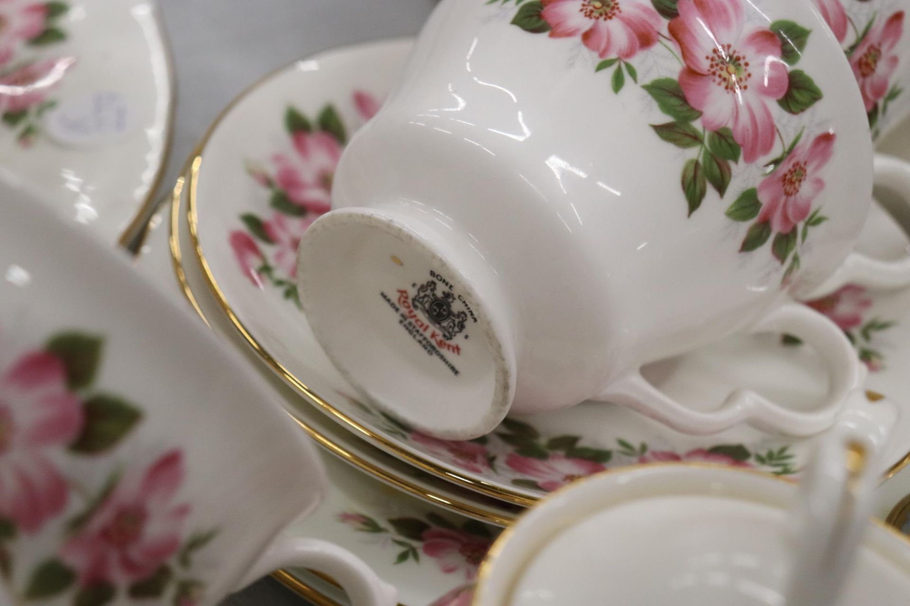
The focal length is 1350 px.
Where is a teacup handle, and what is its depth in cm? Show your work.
Location: (749, 399)
Edge pixels: (596, 399), (858, 359)
Apparent size = √((858 - 596)² + (399 - 359)²) = 265 px
Actual size ≈ 4.7 cm
Distance from the camera = focal length · actual size / apparent size = 1350 · 4.7 / 265 = 23.9 cm
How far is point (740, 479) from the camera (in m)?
0.161
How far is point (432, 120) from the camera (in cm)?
20.9
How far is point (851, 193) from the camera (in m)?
0.228
